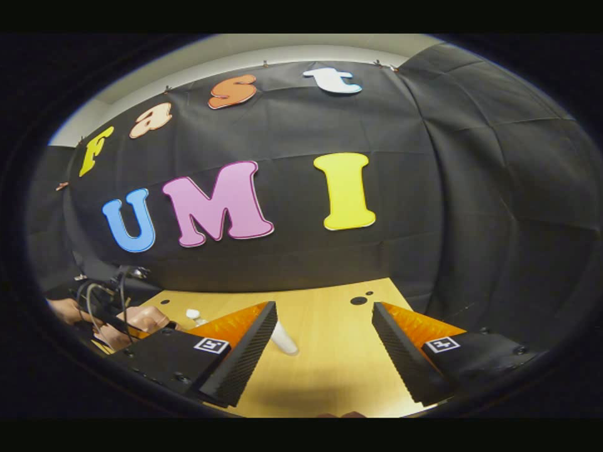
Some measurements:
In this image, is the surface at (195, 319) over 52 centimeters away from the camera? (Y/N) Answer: N
